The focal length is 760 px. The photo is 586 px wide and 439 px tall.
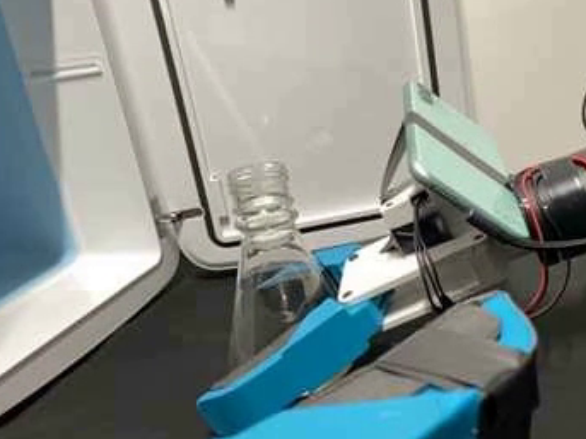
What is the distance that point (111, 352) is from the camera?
56.0cm

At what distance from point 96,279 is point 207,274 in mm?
92

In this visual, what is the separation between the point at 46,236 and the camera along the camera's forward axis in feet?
2.21

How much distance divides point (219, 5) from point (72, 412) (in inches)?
12.29

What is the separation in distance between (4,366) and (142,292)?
5.31 inches

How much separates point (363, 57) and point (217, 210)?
0.17 m

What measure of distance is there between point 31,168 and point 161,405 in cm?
27.7

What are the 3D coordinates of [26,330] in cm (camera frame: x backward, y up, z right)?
(-55.1, -7.7, -18.0)

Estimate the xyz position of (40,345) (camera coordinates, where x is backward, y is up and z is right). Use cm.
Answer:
(-52.3, -8.3, -16.2)

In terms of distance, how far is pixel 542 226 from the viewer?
42.1 centimetres

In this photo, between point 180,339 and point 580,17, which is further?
point 580,17

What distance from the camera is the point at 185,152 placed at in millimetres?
632

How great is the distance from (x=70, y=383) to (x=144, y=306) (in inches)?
4.42

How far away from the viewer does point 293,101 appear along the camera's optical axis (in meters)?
0.62

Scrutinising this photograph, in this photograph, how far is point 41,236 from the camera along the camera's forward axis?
0.68 meters

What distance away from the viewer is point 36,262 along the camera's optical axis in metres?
0.67

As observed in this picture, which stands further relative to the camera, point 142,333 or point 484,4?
point 484,4

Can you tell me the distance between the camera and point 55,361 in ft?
1.74

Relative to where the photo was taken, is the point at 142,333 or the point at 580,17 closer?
the point at 142,333

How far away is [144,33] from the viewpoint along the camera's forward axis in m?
0.60

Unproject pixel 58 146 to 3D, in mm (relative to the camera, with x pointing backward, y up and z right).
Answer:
(-645, 58, -185)
